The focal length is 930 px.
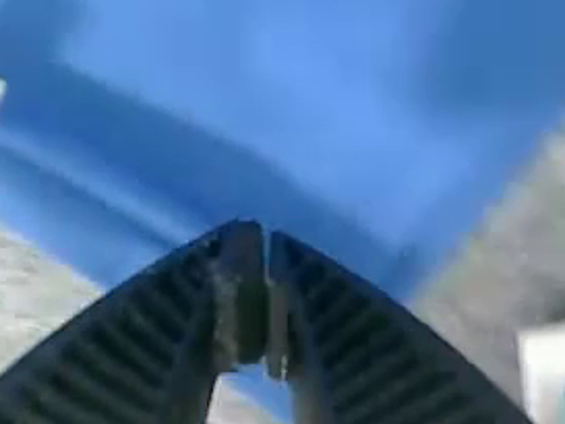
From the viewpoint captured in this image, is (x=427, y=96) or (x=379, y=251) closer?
(x=427, y=96)

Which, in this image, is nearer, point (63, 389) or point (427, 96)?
point (63, 389)

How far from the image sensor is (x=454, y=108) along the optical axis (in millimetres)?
158

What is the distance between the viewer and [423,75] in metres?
0.154

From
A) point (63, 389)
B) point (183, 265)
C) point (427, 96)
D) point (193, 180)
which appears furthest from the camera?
point (193, 180)

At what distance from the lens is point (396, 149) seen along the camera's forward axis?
0.545 feet

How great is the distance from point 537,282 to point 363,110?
51mm

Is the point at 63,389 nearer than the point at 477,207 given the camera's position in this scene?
Yes

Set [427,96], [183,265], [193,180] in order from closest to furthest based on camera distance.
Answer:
1. [183,265]
2. [427,96]
3. [193,180]

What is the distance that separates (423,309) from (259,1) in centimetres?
7.5

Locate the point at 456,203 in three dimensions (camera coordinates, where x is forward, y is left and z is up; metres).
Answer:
(0.172, -0.032, 0.001)

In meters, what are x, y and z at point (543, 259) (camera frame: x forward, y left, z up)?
(0.177, -0.050, -0.009)

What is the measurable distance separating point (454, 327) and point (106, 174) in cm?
7.7

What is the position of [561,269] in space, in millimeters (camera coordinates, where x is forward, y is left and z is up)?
(178, -53, -11)

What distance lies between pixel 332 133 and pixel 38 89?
54 millimetres

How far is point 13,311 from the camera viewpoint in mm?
212

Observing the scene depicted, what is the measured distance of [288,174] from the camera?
0.570 ft

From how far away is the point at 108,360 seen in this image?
105mm

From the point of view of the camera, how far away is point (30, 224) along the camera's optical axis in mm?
193

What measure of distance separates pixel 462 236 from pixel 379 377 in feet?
0.258

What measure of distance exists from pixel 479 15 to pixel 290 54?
0.106 feet

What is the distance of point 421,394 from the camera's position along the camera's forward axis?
100mm

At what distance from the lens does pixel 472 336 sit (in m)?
0.194
